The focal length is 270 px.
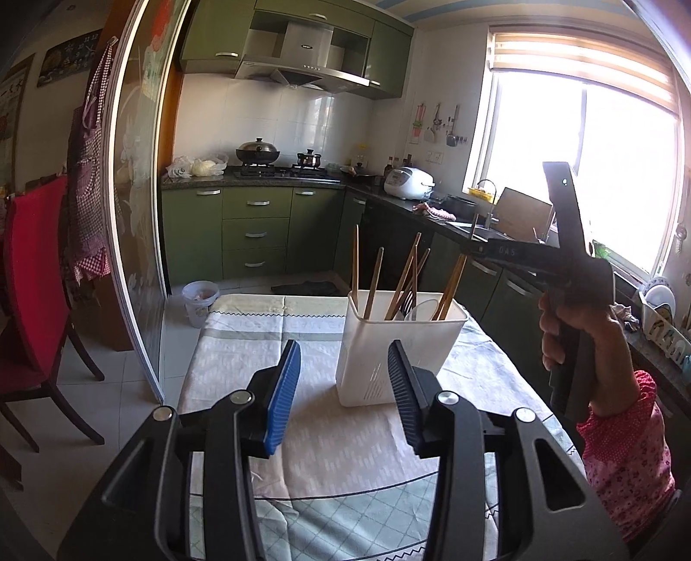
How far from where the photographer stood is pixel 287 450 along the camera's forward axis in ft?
0.872

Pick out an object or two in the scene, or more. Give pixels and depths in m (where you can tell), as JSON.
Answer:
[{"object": "glass sliding door", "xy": [129, 216]}, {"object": "small bucket", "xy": [199, 298], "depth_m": 1.455}, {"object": "red chair", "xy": [34, 268]}, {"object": "pale patterned cloth", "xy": [259, 337], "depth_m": 0.438}, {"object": "white utensil holder", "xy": [367, 356], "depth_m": 0.289}, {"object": "white spoon", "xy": [421, 309], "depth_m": 0.342}]

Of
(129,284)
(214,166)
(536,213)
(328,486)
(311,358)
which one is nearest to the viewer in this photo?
(328,486)

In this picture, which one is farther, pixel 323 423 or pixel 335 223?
pixel 335 223

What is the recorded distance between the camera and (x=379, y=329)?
270 millimetres

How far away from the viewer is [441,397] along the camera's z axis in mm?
77

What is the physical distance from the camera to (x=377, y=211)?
1568 mm

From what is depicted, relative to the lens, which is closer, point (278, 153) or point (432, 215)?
point (432, 215)

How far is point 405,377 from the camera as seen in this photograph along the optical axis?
97 mm

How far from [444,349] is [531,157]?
64.15 inches

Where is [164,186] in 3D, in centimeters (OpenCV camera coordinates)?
(-107.1, -56.0, 123.7)

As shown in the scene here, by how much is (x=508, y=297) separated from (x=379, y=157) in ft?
5.720

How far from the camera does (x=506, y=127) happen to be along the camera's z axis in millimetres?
1330

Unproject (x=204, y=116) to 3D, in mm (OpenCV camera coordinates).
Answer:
(-1073, -1261, 1544)

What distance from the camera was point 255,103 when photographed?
5.523 feet

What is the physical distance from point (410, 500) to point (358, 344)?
0.203 m

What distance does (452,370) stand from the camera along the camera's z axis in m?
0.435

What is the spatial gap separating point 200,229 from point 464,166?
1792 millimetres
